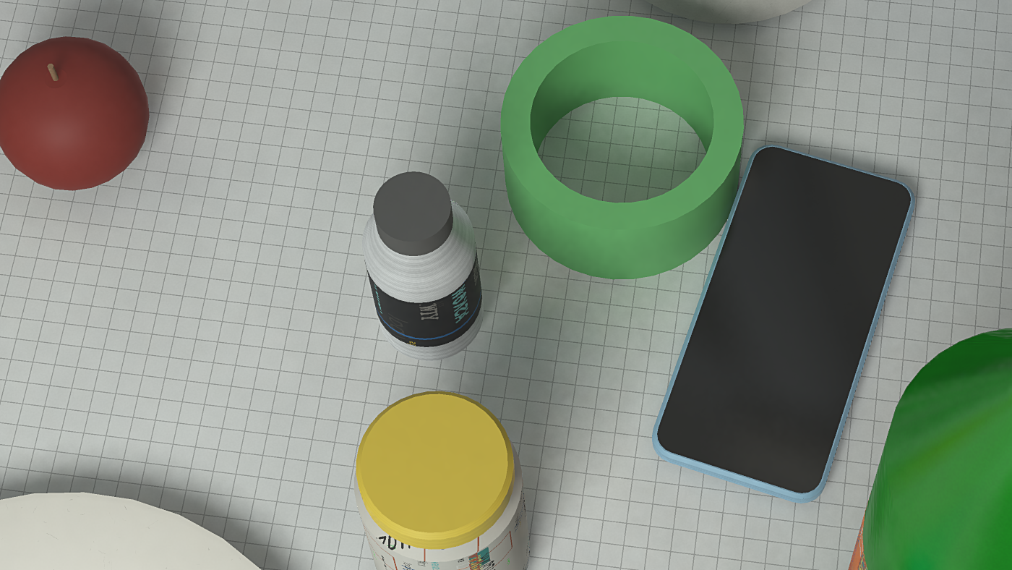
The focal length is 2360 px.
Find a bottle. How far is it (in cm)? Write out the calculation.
Pixel: (423, 268)
Opposite edges: (369, 277), (476, 254)
Size in pixels = sqrt((476 - 369)**2 + (277 - 254)**2) = 109 px
Real size ~ 4.3 cm
Distance from the camera = focal length * real size / size in pixels = 2360 * 4.3 / 109 = 93.1 cm
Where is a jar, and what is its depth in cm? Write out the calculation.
Pixel: (441, 487)
Opposite edges: (354, 480), (522, 480)
Size in pixels = 522 - 354 = 168 px
Real size ~ 6.3 cm
Distance from the camera = focal length * real size / size in pixels = 2360 * 6.3 / 168 = 88.5 cm
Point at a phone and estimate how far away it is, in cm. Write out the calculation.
Pixel: (784, 323)
Opposite edges: (701, 295), (868, 348)
Size in pixels = sqrt((868 - 701)**2 + (348 - 295)**2) = 175 px
Real size ~ 7.2 cm
Distance from the camera = focal length * real size / size in pixels = 2360 * 7.2 / 175 = 97.1 cm
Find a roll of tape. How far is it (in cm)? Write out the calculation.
Pixel: (632, 72)
Opposite edges: (622, 16), (622, 278)
Size in pixels = 278 - 16 = 262 px
Real size ~ 11.1 cm
Distance from the camera = focal length * real size / size in pixels = 2360 * 11.1 / 262 = 100.0 cm
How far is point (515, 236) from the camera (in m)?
1.006
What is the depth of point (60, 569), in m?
0.942
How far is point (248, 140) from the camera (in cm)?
103.1
